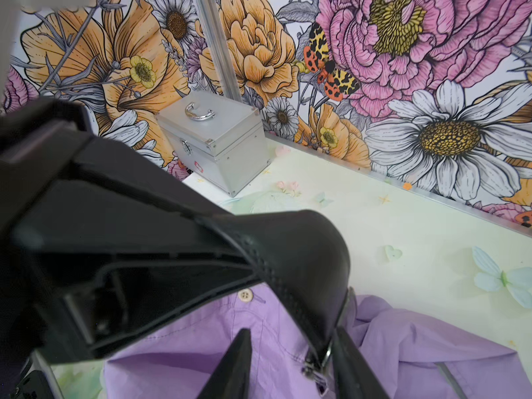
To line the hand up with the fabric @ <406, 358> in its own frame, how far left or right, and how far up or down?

right 16.6 cm, down 23.8 cm

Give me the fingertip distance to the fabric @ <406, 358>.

around 32.1 cm

